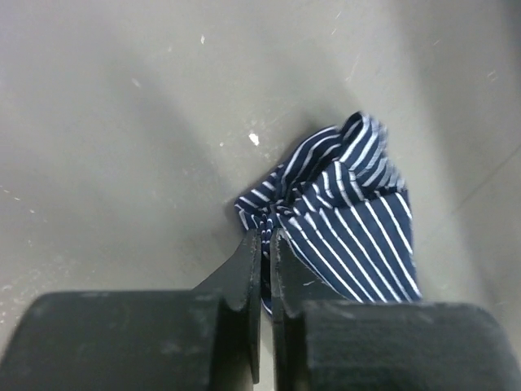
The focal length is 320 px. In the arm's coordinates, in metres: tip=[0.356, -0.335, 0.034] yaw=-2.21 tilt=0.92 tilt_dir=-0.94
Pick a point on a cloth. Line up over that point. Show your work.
Cloth: at (337, 197)
Going straight down, the gripper lands at: (266, 236)
Offset right in the picture ≈ 0.036 m
Offset up in the picture ≈ 0.018 m
Picture right, in the arm's axes = (cos(yaw), sin(yaw)) = (cos(-2.21), sin(-2.21)) = (-0.597, -0.803)
Picture up, in the arm's axes = (-sin(yaw), cos(yaw)) = (0.803, -0.597)
Move = offset right · picture right + offset up · picture up = 0.036 · (-0.597, -0.803) + 0.018 · (0.803, -0.597) = (-0.007, -0.040) m
Target = tip + move = (0.356, -0.335) + (-0.007, -0.040) = (0.349, -0.375) m
Length of the move = √((-0.007)² + (-0.040)²) = 0.041 m
Lined up before moving (within 0.02 m)? 0.041 ≥ 0.02, so no
